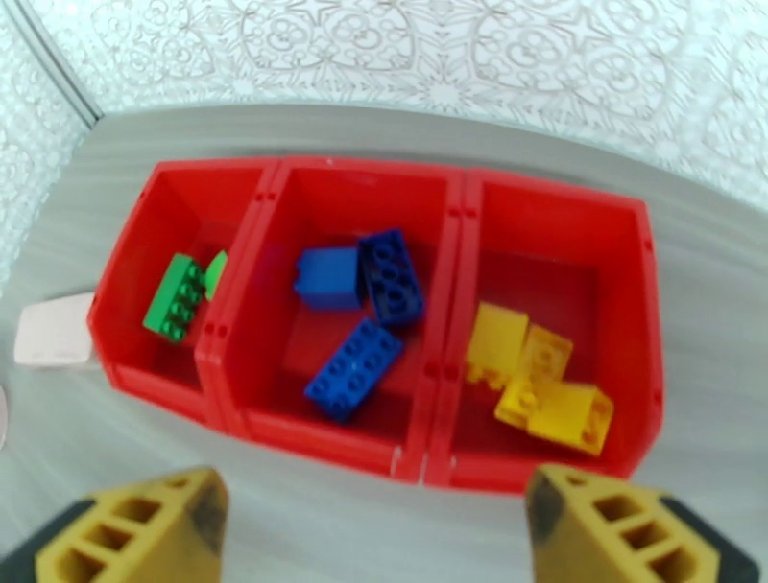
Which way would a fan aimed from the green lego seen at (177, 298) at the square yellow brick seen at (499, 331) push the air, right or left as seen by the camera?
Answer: right
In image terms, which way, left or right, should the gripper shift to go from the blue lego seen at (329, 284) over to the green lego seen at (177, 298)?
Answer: left
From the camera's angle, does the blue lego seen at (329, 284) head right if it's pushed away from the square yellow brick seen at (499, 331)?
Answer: no
